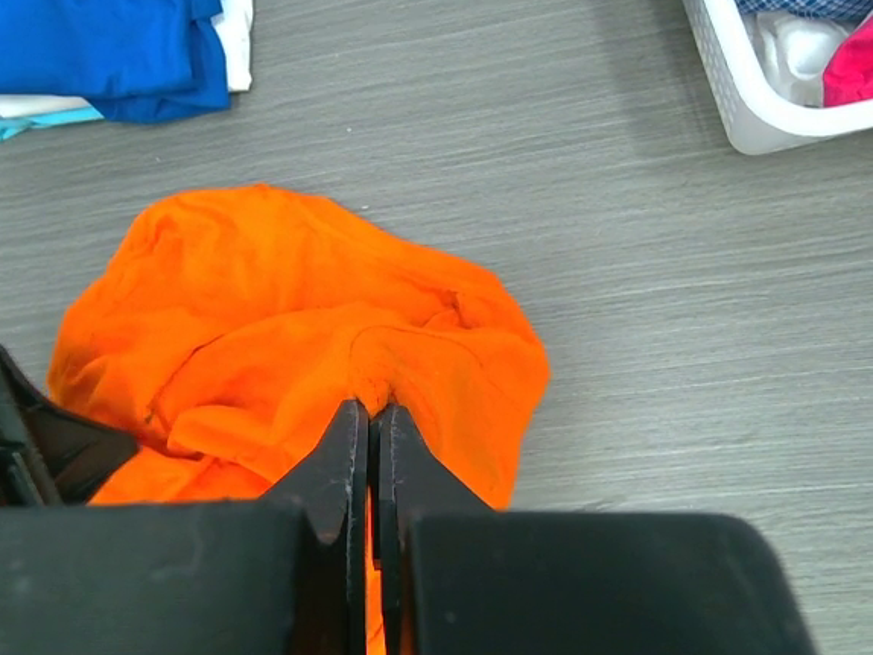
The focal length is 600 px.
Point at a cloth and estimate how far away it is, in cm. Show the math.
Pixel: (250, 309)
Opposite edges: (57, 344), (542, 347)
Span in the image = sqrt((542 - 57)^2 + (347 - 344)^2) = 485 px
Real span ≈ 32.3 cm
Depth = focal length * real span / span in the image = 600 * 32.3 / 485 = 40.0 cm
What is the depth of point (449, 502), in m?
0.084
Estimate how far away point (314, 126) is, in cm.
44.8
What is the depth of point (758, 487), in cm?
35.5
